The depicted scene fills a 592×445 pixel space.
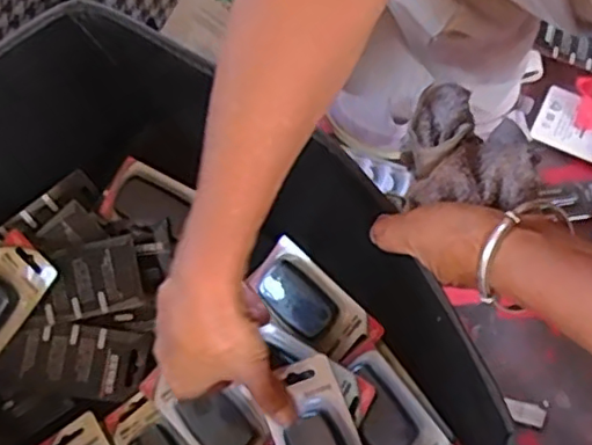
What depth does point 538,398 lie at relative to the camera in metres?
0.664

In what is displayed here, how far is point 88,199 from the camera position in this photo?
0.604 metres

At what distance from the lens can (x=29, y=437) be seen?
54.8 cm

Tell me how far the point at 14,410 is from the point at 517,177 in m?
0.429

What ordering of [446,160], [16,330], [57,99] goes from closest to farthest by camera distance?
1. [446,160]
2. [16,330]
3. [57,99]

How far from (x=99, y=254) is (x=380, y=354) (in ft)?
0.764

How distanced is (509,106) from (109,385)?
0.444 m

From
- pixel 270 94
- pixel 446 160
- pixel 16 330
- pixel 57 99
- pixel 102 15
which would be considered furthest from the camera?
pixel 57 99

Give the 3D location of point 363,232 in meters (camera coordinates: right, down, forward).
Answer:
(0.051, 0.007, 0.511)

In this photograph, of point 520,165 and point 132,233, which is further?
point 132,233

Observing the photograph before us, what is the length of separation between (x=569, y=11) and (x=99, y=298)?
399mm

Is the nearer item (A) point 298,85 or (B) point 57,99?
(A) point 298,85

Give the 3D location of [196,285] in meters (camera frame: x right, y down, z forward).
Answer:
(-0.052, 0.033, 0.367)

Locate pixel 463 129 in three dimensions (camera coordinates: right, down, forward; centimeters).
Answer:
(9.6, -5.4, 38.8)

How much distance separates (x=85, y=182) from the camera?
1.959ft

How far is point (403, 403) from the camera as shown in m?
0.472

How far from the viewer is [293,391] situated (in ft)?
1.519

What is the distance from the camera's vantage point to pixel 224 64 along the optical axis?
1.108ft

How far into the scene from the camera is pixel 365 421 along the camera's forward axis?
46.2cm

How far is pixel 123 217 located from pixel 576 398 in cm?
46.5

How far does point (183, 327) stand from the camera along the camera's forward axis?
1.254 ft

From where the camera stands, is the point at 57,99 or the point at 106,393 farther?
the point at 57,99

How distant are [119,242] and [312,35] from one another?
290 millimetres
